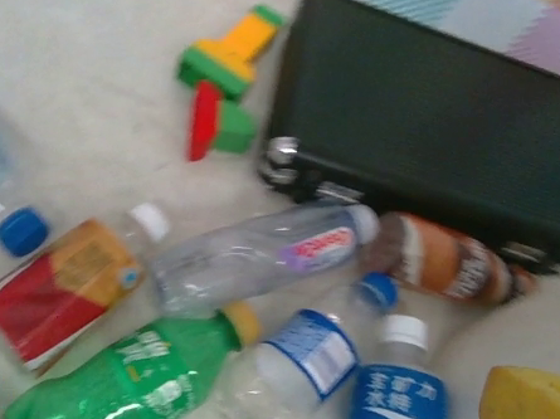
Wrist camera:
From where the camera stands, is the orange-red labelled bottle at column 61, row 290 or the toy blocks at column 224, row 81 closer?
the orange-red labelled bottle
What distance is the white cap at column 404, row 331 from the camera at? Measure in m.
0.362 m
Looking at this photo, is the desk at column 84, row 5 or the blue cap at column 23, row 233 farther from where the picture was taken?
the desk
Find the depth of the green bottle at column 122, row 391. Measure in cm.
27.1 cm
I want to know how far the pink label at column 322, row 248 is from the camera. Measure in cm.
36.3 cm
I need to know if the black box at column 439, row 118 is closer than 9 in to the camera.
no
